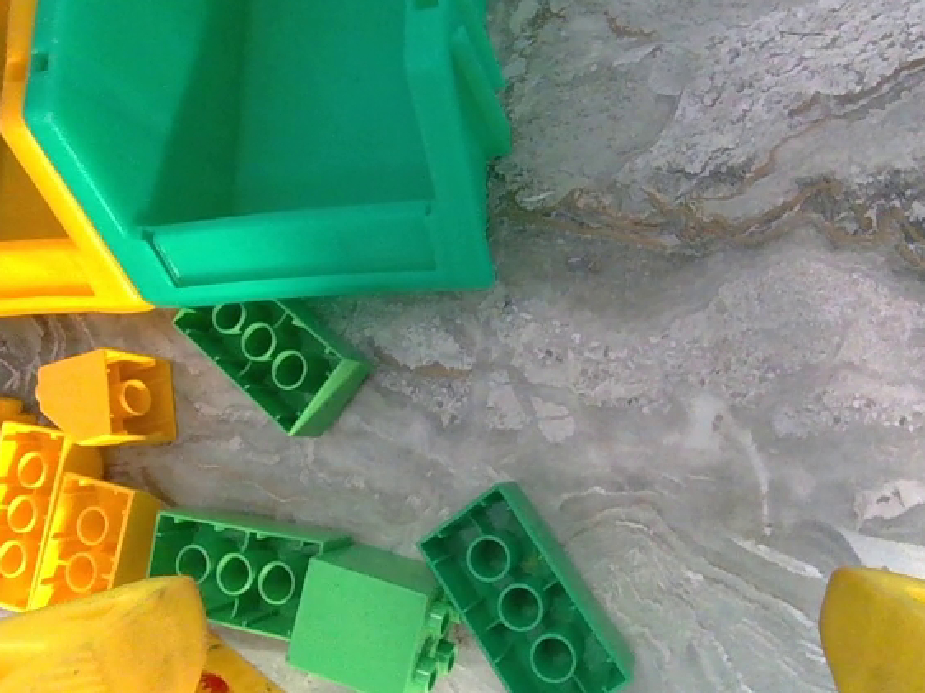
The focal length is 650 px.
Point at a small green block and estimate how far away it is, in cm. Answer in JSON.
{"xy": [298, 369], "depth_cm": 21.9}
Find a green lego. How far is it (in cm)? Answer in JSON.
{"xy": [558, 652], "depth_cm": 18.5}
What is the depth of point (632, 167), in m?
0.213
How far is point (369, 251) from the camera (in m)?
0.190
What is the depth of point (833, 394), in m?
0.188
